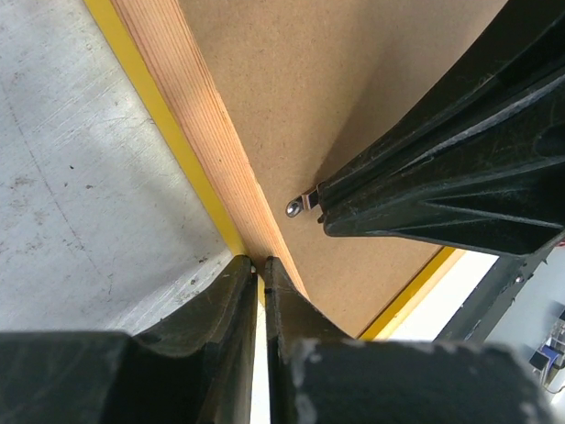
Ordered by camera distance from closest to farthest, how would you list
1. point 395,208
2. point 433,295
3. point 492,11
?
point 395,208, point 492,11, point 433,295

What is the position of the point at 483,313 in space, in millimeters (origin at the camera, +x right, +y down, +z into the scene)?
(217, 110, 430)

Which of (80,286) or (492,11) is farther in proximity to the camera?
(492,11)

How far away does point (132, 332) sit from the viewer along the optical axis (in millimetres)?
145

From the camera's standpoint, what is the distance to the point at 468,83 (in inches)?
4.84

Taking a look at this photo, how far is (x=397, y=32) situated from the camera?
0.162 metres

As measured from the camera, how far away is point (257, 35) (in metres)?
0.121

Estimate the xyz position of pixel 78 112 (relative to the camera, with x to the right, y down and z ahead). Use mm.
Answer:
(-55, -27, 105)

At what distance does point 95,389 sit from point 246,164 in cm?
9.8

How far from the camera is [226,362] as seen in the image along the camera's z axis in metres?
0.077

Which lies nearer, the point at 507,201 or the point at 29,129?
the point at 29,129

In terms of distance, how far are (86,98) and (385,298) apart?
203 mm

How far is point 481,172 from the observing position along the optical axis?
0.117 metres

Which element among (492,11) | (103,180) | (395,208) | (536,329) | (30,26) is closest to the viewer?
(30,26)

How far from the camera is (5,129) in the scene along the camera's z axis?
0.096m

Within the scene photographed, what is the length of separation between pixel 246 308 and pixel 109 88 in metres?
0.073

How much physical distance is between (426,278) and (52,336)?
0.255 m

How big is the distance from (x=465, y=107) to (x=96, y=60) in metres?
0.109

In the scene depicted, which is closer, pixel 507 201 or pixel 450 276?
pixel 507 201

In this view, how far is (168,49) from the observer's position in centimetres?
9.7

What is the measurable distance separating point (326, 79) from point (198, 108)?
5.8 centimetres

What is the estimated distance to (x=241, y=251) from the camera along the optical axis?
15.1 centimetres

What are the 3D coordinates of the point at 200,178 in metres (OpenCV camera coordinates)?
(-0.027, -0.011, 0.129)
